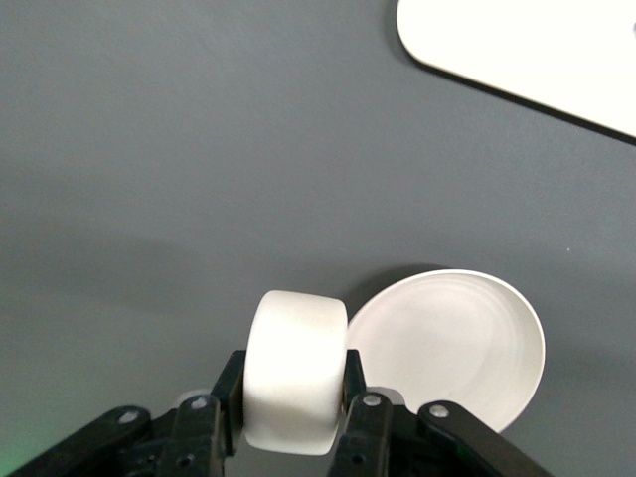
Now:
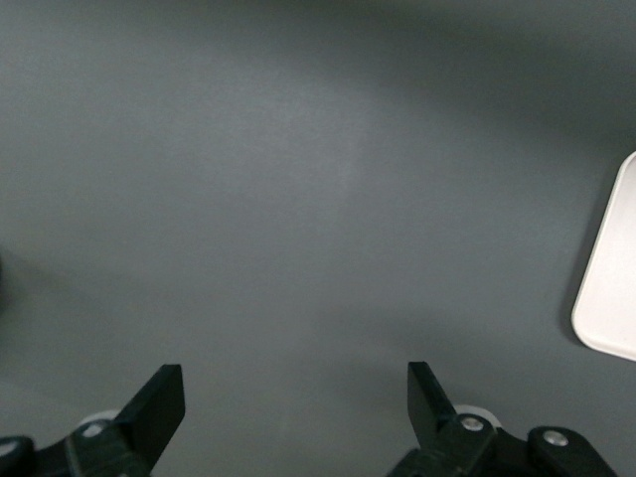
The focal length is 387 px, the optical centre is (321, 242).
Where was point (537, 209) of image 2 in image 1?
out of view
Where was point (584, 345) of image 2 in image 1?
[415, 65]
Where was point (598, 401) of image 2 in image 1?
[427, 145]
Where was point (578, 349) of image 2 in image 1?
[407, 71]
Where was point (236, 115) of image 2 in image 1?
out of view
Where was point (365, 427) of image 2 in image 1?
[129, 188]
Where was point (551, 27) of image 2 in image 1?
out of view
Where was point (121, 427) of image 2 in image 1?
on the gripper
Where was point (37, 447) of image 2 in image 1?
on the gripper
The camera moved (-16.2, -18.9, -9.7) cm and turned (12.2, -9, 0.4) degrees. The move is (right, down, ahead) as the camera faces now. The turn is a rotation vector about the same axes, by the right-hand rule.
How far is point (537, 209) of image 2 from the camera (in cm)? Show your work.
In image 1: out of view, so can't triangulate
Estimated depth ≈ 41.4 cm
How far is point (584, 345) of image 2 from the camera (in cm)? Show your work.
In image 1: (415, 65)
Lens distortion: small
Without the rotation = (415, 65) rotated by (-12.2, 9, -0.4) degrees = (472, 150)
Disparity in y = 150 - 345 = -195 px
Pixels from centre = 150 - 242 = -92 px
Depth = (focal length · move down - pixels from centre · move ahead) / disparity = (387 · (-18.9) - (-92) · (-9.7)) / (-195) = (-7314.3 - 892.4) / (-195) = -8206.7 / (-195) = 42.1 cm
